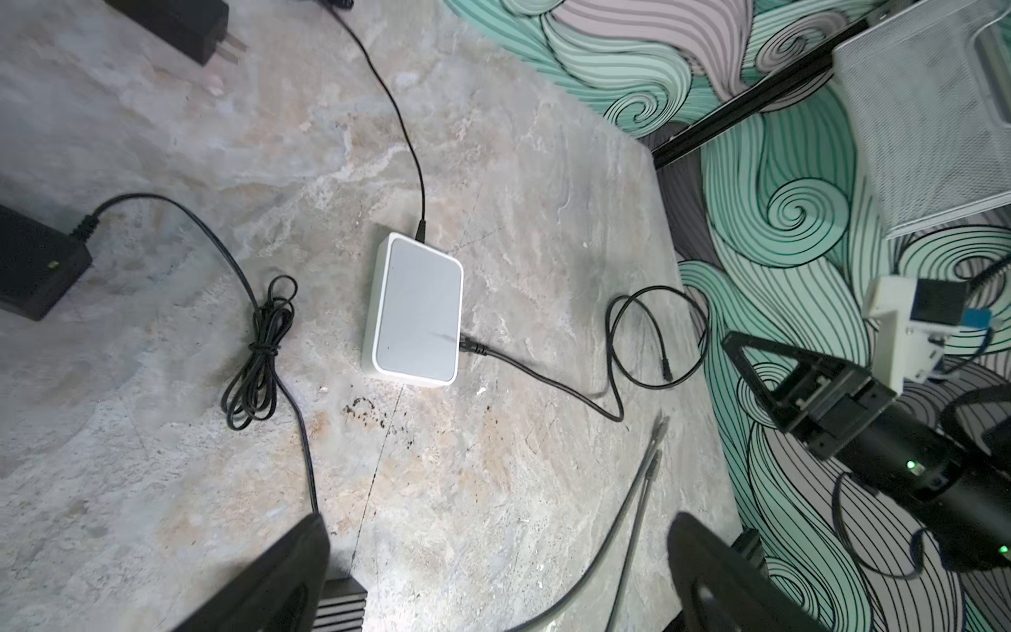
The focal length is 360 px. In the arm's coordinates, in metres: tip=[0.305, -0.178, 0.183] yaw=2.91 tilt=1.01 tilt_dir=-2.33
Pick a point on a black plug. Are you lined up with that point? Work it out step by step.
Black plug: at (470, 345)
Where the gripper would land if lowered straight down: (318, 494)
Offset right in the image: about 0.108 m
Offset up in the image: about 0.108 m
Image right, in the arm's axes = (cos(yaw), sin(yaw)) = (cos(2.91), sin(2.91)) = (-0.973, 0.230)
Image up, in the arm's axes = (-sin(yaw), cos(yaw)) = (-0.230, -0.973)
Move = offset right * image right + offset up * image up = 0.108 * (-0.973, 0.230) + 0.108 * (-0.230, -0.973) = (-0.130, -0.080) m
Target = tip + move = (0.305, -0.178) + (-0.130, -0.080) = (0.175, -0.258) m
Distance to move = sqrt((-0.130)^2 + (-0.080)^2) = 0.153 m
Lined up (within 0.02 m)? 0.153 >= 0.02, so no
